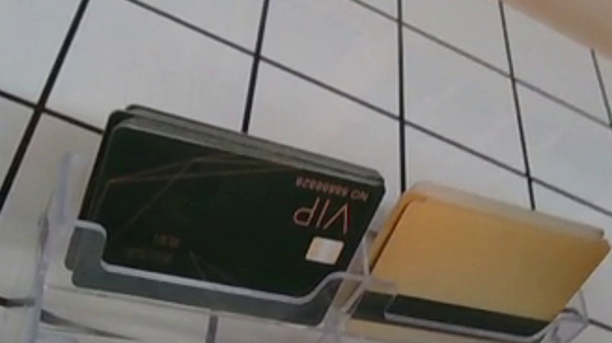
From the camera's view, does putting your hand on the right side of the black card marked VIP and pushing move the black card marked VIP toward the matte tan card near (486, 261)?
No
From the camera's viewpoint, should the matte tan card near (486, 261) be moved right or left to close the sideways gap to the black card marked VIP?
Left
